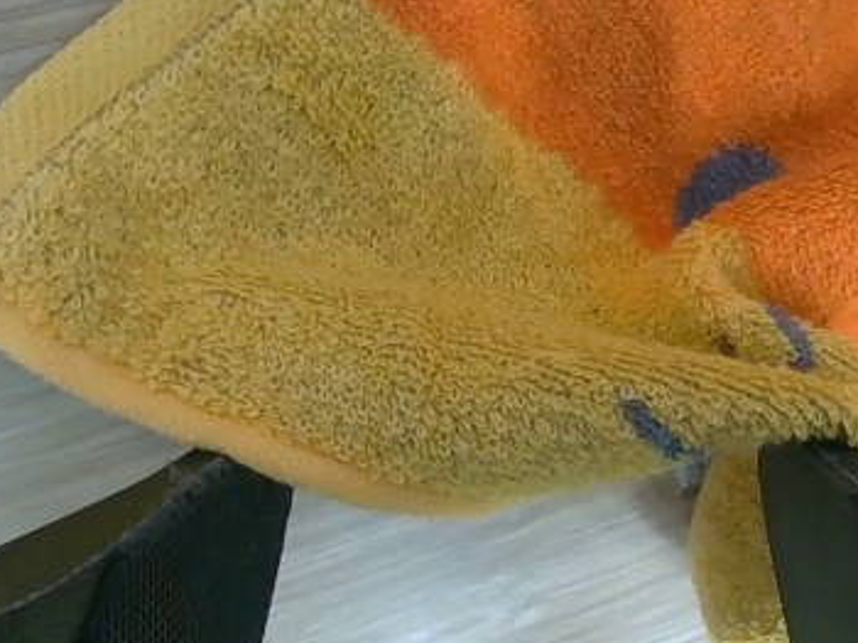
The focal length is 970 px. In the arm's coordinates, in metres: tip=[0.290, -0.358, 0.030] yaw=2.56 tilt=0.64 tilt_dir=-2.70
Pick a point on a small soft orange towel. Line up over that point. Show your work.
Small soft orange towel: at (692, 87)
Where the gripper would land: (534, 430)
Gap right in the picture ≈ 0.025 m
Gap up in the picture ≈ 0.051 m
Picture right, in the arm's axes = (cos(yaw), sin(yaw)) = (cos(2.56), sin(2.56)) = (-0.836, 0.549)
Picture up, in the arm's axes = (-sin(yaw), cos(yaw)) = (-0.549, -0.836)
Move = gap right × picture right + gap up × picture up = 0.025 × (-0.836, 0.549) + 0.051 × (-0.549, -0.836) = (-0.049, -0.029) m
New position = tip + move = (0.290, -0.358) + (-0.049, -0.029) = (0.241, -0.387) m
Distance to move = √((-0.049)² + (-0.029)²) = 0.057 m
Already lined up (within 0.02 m)? 0.057 ≥ 0.02, so no
